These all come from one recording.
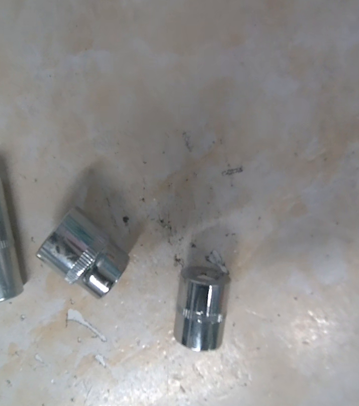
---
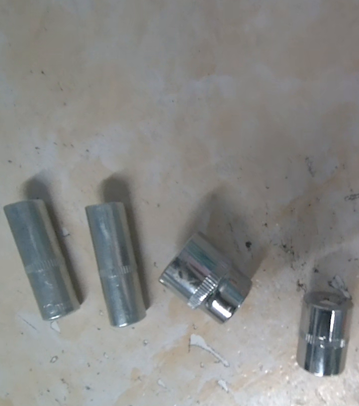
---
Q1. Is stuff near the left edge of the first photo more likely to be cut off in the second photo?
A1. No.

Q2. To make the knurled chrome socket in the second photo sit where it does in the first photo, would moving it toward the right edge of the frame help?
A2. No.

